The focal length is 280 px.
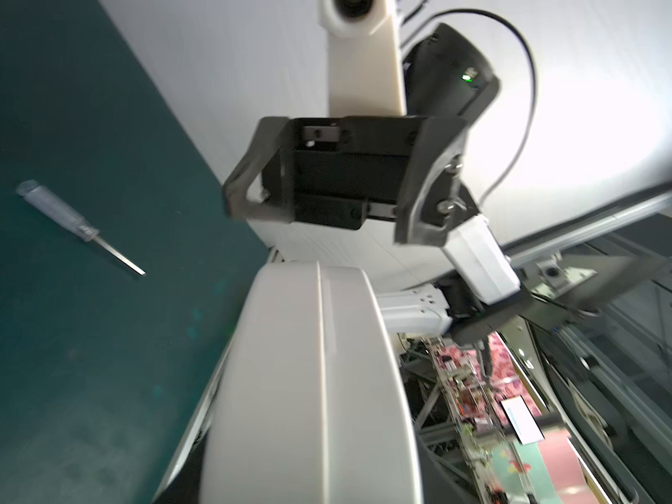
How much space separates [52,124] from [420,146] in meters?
0.413

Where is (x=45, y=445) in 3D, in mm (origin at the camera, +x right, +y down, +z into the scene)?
(-224, 140, 201)

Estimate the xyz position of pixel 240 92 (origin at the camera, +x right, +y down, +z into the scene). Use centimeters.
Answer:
(-20.3, -31.7, 57.4)

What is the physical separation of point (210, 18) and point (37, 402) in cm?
62.1

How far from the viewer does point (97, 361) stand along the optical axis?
25.4 centimetres

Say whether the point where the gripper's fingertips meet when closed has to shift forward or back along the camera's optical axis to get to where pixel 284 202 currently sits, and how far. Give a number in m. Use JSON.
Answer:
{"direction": "forward", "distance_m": 0.095}

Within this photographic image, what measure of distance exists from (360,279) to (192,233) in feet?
1.414

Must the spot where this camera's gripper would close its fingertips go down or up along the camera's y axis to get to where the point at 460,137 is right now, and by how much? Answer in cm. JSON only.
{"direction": "up", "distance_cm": 10.7}

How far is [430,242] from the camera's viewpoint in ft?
0.641

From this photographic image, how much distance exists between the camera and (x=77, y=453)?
21.7 centimetres

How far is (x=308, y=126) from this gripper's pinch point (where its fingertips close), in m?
0.162

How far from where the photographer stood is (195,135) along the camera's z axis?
57.9 cm

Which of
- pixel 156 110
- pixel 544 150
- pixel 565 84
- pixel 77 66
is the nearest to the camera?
pixel 77 66

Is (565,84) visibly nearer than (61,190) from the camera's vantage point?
No

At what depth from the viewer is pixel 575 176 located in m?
0.659

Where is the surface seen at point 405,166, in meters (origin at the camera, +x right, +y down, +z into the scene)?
(0.043, -0.051, 0.182)

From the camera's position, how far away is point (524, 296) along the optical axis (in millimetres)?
448

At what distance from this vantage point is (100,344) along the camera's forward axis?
262mm

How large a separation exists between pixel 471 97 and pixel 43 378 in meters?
0.405

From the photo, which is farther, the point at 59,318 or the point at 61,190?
the point at 61,190

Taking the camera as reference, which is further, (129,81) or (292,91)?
(292,91)

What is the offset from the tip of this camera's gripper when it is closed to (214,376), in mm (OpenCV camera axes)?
(-161, 114, 284)

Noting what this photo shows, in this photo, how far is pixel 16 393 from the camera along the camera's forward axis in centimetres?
19.5

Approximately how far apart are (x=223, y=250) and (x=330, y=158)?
391mm

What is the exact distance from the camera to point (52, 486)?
0.197m

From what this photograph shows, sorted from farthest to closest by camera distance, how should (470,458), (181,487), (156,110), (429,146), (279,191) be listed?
(470,458), (156,110), (279,191), (429,146), (181,487)

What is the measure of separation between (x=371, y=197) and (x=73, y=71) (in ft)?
1.523
